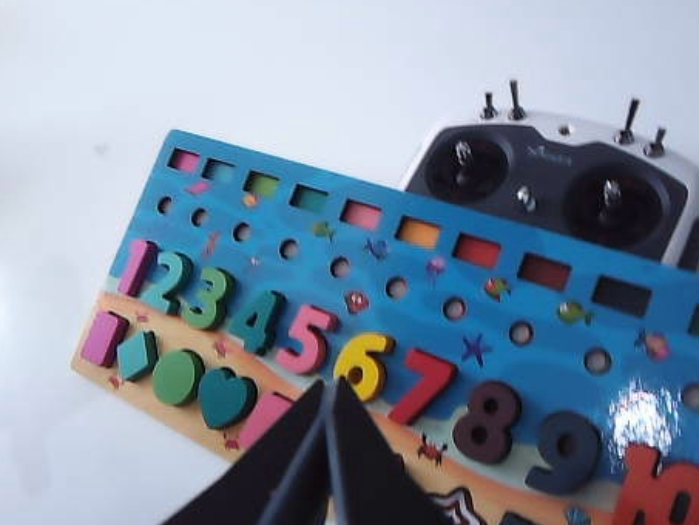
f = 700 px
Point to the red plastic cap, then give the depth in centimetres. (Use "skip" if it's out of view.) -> skip
